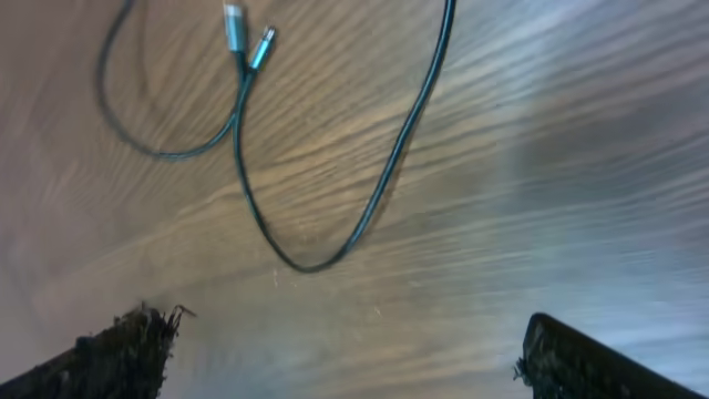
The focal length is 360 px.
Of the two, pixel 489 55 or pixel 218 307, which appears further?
pixel 218 307

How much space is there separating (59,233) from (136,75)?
34.8cm

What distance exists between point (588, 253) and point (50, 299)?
81.4cm

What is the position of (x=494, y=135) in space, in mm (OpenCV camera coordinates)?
(76, -33, 189)

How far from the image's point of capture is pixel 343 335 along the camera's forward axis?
0.953 feet

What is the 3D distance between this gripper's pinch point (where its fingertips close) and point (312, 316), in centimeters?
21.9

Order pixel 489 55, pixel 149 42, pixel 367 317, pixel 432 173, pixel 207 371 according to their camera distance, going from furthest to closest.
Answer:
pixel 207 371 > pixel 149 42 > pixel 367 317 > pixel 432 173 > pixel 489 55

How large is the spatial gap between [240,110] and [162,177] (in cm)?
13.7

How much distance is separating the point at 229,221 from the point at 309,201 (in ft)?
0.311

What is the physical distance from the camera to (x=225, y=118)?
283 mm

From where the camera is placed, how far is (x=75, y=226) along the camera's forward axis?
486 mm

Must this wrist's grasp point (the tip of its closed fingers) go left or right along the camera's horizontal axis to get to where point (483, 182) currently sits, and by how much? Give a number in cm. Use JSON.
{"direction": "right", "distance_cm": 7.4}

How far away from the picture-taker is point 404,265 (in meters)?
0.241

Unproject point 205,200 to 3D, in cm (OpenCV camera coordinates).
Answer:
(-13.2, 0.2, 32.6)

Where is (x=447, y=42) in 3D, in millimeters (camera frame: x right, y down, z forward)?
(50, -81, 187)

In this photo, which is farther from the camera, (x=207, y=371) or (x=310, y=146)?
(x=207, y=371)

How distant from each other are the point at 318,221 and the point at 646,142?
0.639 ft

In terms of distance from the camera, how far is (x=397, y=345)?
0.872 feet

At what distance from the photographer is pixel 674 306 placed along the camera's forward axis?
17.2cm

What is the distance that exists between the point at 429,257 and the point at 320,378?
17.3 cm

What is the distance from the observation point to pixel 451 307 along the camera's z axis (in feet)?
0.765

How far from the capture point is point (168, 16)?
28.1 centimetres

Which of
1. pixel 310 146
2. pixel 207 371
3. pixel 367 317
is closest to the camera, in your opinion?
pixel 310 146

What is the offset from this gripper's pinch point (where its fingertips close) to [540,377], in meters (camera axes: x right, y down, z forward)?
(0.047, 0.010, -0.007)

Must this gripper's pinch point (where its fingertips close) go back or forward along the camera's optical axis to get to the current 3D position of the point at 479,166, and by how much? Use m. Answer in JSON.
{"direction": "forward", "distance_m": 0.103}

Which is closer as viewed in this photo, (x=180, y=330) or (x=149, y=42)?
(x=149, y=42)

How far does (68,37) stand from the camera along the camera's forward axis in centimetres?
35.9
